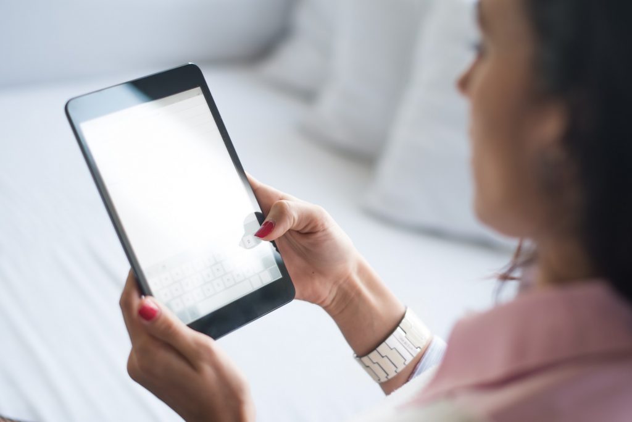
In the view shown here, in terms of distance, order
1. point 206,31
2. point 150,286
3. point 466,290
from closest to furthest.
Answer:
point 150,286
point 466,290
point 206,31

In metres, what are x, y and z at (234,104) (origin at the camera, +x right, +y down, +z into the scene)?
(-0.18, -0.24, 1.39)

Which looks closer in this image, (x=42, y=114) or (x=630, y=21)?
(x=630, y=21)

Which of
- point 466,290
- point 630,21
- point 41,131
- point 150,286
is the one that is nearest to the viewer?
point 630,21

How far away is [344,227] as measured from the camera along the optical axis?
1.05 m

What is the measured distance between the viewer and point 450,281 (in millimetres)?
986

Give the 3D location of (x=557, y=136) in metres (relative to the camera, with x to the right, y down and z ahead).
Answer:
(0.13, -0.04, 0.34)

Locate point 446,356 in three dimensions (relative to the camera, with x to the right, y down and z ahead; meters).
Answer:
(0.09, 0.10, 0.41)

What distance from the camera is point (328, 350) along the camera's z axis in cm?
83

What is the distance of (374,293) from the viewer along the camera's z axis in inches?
27.6

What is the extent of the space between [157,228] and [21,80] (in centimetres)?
97

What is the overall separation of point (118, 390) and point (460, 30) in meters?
0.78

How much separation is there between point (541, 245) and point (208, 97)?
37 centimetres

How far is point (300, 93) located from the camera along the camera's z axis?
1.53 m

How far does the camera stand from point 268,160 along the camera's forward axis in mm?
1195

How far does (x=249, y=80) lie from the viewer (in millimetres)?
1569

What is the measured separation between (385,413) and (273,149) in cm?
79

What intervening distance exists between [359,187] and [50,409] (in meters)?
0.68

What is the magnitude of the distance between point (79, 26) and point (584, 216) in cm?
129

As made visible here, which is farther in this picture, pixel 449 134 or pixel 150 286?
pixel 449 134

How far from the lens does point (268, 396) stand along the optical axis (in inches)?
29.6

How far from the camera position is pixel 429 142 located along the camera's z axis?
1.06 meters

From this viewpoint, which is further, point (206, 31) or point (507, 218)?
point (206, 31)
